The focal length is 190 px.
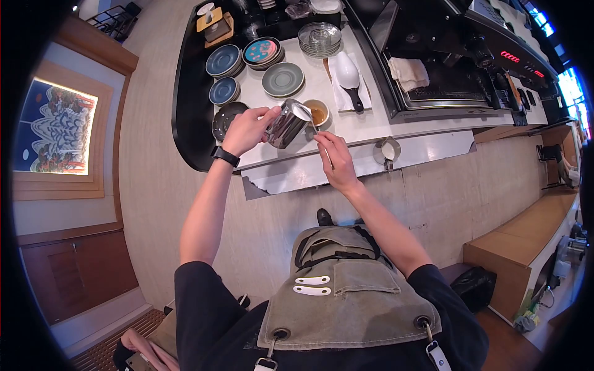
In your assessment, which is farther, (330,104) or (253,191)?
(253,191)

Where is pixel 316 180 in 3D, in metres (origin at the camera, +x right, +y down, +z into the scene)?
(0.040, -0.023, 0.652)

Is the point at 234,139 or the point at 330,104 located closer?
the point at 234,139

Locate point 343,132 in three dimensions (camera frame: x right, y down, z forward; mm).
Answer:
(120, -166, 557)

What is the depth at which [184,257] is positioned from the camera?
0.949 ft

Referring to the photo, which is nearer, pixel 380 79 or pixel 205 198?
pixel 205 198

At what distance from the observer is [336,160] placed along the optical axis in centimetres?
40.8

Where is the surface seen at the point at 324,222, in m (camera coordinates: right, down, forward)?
(0.150, 0.267, 1.415)

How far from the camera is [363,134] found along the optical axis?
550mm

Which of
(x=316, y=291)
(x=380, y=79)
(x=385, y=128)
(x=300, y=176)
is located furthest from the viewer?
(x=300, y=176)

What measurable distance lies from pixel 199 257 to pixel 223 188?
5.54 inches

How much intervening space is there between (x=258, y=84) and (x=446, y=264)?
1929 mm

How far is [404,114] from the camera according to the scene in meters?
0.45

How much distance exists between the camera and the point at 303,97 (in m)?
0.57

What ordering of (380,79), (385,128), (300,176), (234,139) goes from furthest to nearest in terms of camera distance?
(300,176) → (385,128) → (380,79) → (234,139)

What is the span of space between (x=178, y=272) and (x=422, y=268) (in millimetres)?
467

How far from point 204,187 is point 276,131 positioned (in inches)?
9.12

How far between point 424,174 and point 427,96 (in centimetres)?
116.9

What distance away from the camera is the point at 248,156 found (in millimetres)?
600

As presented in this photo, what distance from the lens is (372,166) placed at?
0.62m

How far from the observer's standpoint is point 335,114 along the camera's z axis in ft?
1.83

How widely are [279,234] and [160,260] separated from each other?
4.974ft

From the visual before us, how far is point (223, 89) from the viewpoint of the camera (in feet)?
1.87
